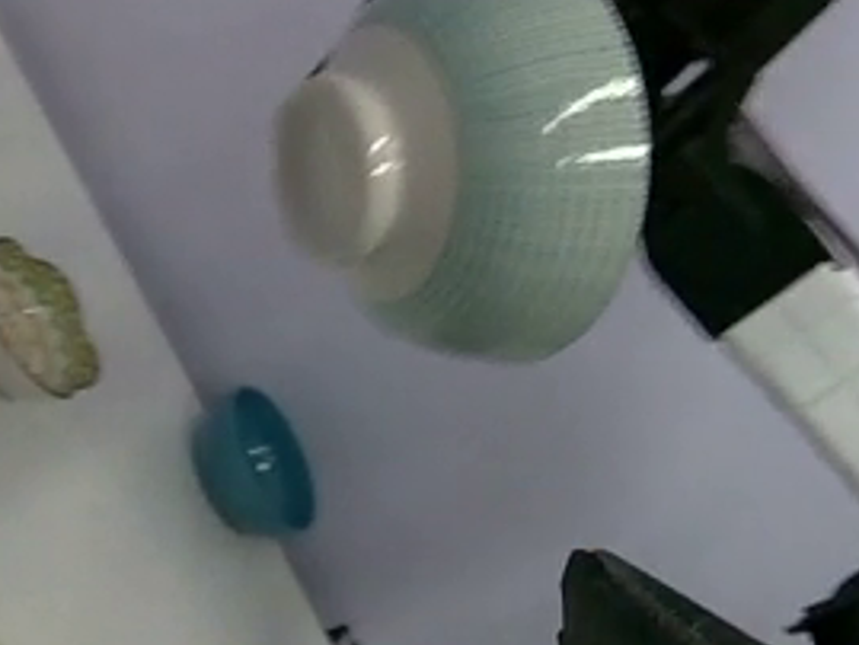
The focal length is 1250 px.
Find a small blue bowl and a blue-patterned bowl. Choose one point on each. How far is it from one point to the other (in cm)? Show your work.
Small blue bowl: pixel (247, 451), depth ≈ 92.9 cm
Blue-patterned bowl: pixel (467, 138), depth ≈ 29.8 cm
Difference in the image plane ≈ 10.5 cm
Depth difference = 92.9 − 29.8 = 63.1 cm
Total distance = √(difference in the image plane² + depth difference²) = √(10.5² + 63.1²) = 64.0 cm
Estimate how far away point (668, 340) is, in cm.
86.1
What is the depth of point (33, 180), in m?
0.849
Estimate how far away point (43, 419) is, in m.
0.737
